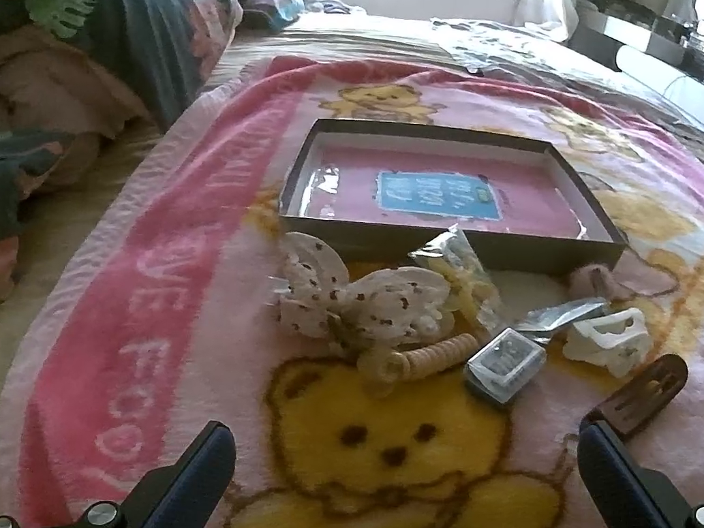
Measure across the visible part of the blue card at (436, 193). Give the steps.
Actual size ≈ 12.3 cm
Edges: (377, 189), (495, 198)
Apparent size = sqrt((495 - 377)^2 + (198 - 189)^2) = 118 px
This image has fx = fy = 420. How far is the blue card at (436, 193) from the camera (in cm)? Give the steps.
Distance from the camera = focal length * actual size / apparent size = 420 * 12.3 / 118 = 43.8 cm
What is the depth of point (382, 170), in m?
0.449
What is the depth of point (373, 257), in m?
0.335
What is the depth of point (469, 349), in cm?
27.2
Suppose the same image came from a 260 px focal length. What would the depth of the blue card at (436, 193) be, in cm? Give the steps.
Distance from the camera = focal length * actual size / apparent size = 260 * 12.3 / 118 = 27.1 cm
